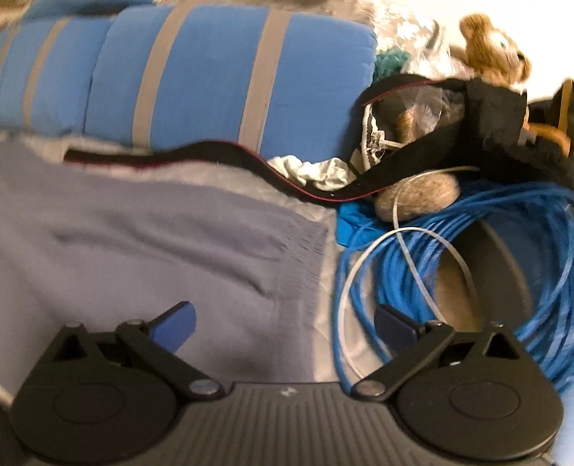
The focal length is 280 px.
Query: From this vantage point, how far off is the spot at (206, 325)?
Result: 20.9 cm
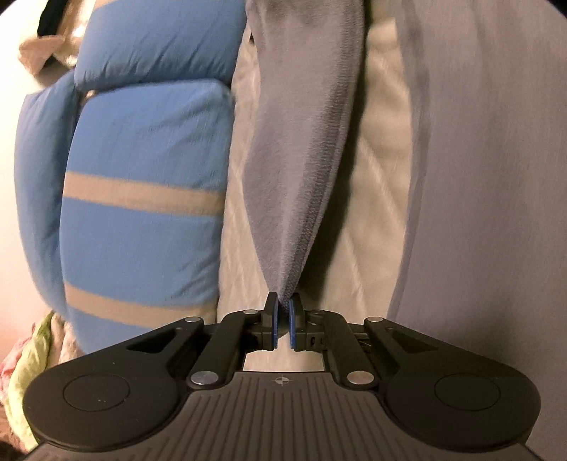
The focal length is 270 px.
Query: From this vantage point, how far off is the spot at (105, 256)?
Result: 33.9 cm
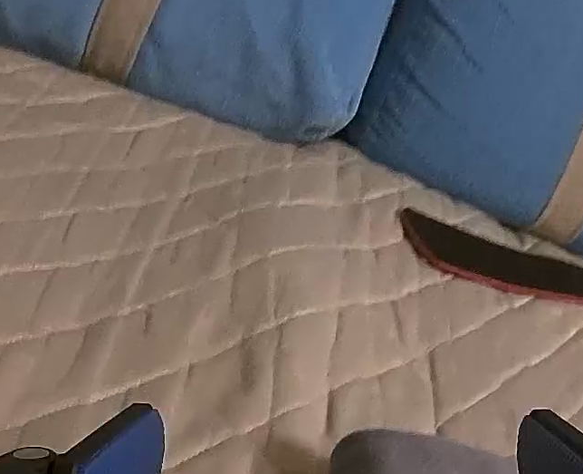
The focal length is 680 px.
Query: From this vantage point, how far off is the spot at (42, 20)?
Result: 45.3 cm
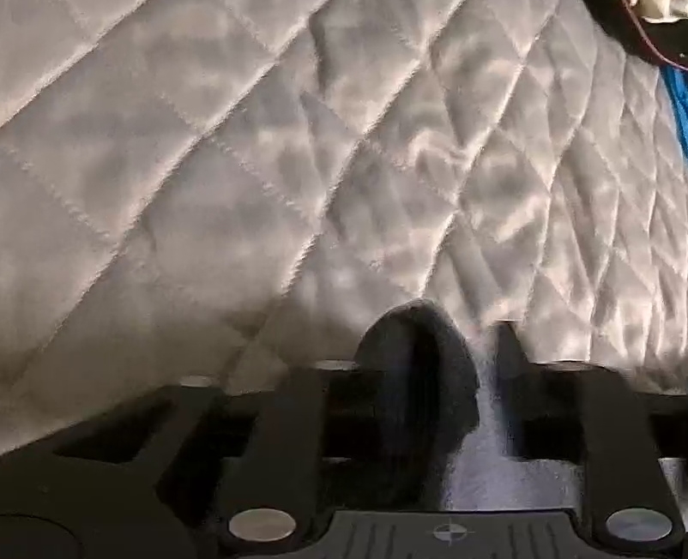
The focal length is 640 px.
Query: From this vantage point, how far off is the spot at (15, 478)?
Result: 7.0 cm
